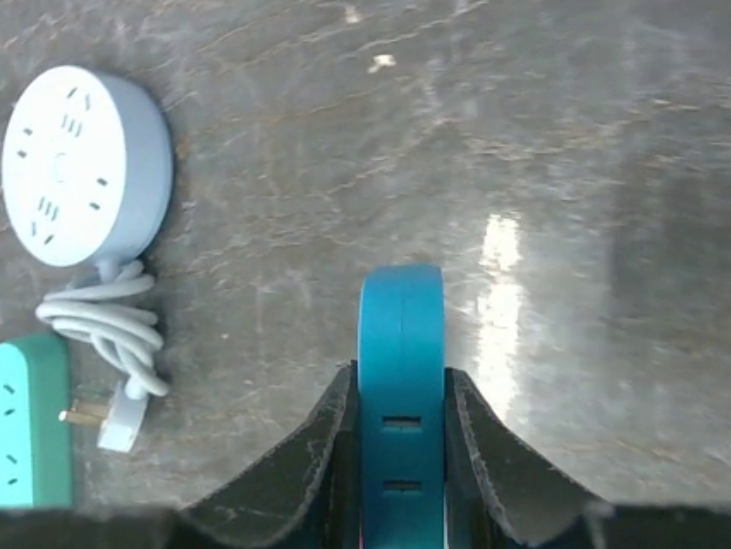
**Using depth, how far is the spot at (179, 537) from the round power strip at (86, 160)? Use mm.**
It comes to 330 mm.

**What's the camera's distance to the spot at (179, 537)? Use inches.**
Looks like 1.6 in.

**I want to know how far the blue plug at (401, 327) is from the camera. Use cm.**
12.6 cm from the camera.

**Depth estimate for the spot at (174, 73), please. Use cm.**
34.5 cm or so.

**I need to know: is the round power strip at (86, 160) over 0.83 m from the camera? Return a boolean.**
False

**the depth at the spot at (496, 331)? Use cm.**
Estimated at 26.7 cm.

